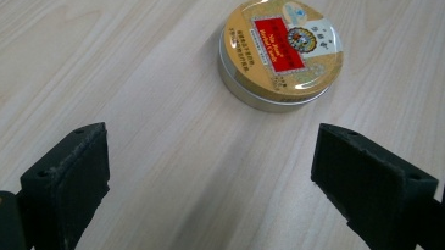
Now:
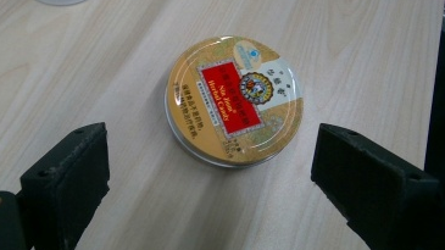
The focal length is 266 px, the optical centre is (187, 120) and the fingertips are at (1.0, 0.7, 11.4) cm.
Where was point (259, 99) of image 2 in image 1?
[303, 48]
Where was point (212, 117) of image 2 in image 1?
[262, 58]
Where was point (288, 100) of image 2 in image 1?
[329, 52]
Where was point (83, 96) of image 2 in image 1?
[145, 40]
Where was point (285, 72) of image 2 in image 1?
[328, 30]
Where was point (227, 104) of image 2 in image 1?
[275, 49]
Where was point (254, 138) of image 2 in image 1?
[298, 78]
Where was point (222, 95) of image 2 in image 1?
[271, 42]
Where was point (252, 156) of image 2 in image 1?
[296, 92]
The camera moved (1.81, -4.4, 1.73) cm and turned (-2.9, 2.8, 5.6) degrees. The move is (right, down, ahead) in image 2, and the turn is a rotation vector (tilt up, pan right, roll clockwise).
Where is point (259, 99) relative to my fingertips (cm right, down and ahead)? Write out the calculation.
In image 1: (303, 48)
Lens distortion: small
With the camera's turn undone = (303, 48) rotated by (2.9, -2.8, -5.6) degrees = (281, 25)
Parallax in y = 25 - 99 = -74 px
Pixels from centre = 25 - 120 = -95 px
Depth = (focal length * move down - pixels from centre * move ahead) / parallax = (266 * (-4.4) - (-95) * 1.73) / (-74) = (-1170.4 - (-164.35)) / (-74) = -1006.05 / (-74) = 13.6 cm
Right of the camera = (x - centre x) * depth / focal length = (259 - 187) * 13.6 / 266 = 3.7 cm
Down from the camera = (y - centre y) * depth / focal length = (99 - 120) * 13.6 / 266 = -1.1 cm
Offset = (right, down, depth) - fingertips = (3.7, -1.1, 13.6) - (1.0, 0.7, 11.4) = (2.7, -1.8, 2.2) cm
Between the fingers? no
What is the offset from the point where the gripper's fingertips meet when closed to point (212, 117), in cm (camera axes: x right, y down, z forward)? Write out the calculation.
In image 1: (262, 58)
Lens distortion: small
With the camera's turn undone = (262, 58) rotated by (2.9, -2.8, -5.6) degrees = (242, 38)
Parallax in y = 38 - 117 = -79 px
Pixels from centre = 38 - 120 = -82 px
Depth = (focal length * move down - pixels from centre * move ahead) / parallax = (266 * (-4.4) - (-82) * 1.73) / (-79) = (-1170.4 - (-141.86)) / (-79) = -1028.54 / (-79) = 13.0 cm
Right of the camera = (x - centre x) * depth / focal length = (212 - 187) * 13.0 / 266 = 1.2 cm
Down from the camera = (y - centre y) * depth / focal length = (117 - 120) * 13.0 / 266 = -0.1 cm
Offset = (right, down, depth) - fingertips = (1.2, -0.1, 13.0) - (1.0, 0.7, 11.4) = (0.2, -0.8, 1.6) cm
Between the fingers? no
